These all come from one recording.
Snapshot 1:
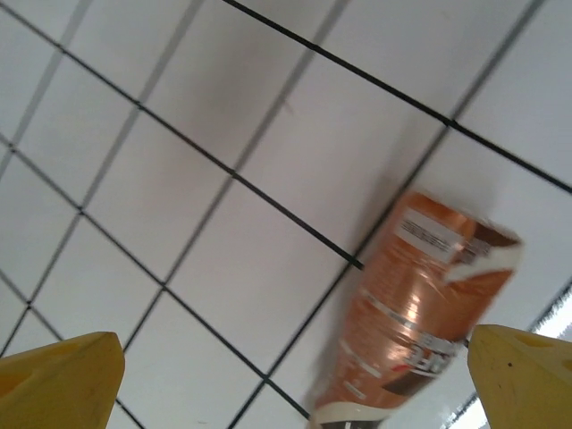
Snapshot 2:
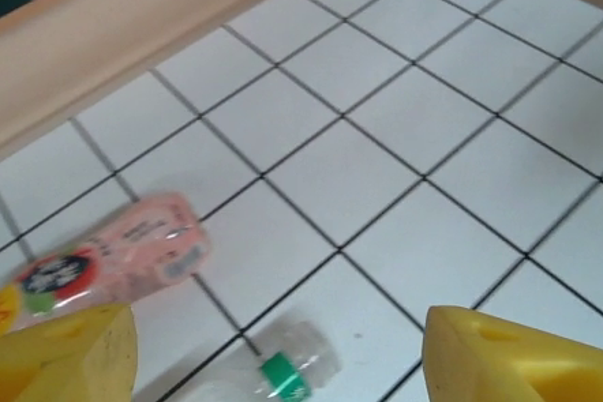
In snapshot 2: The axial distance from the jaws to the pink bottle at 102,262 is 9.3 inches.
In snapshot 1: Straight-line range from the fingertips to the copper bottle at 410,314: 3.3 inches.
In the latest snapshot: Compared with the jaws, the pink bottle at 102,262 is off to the left.
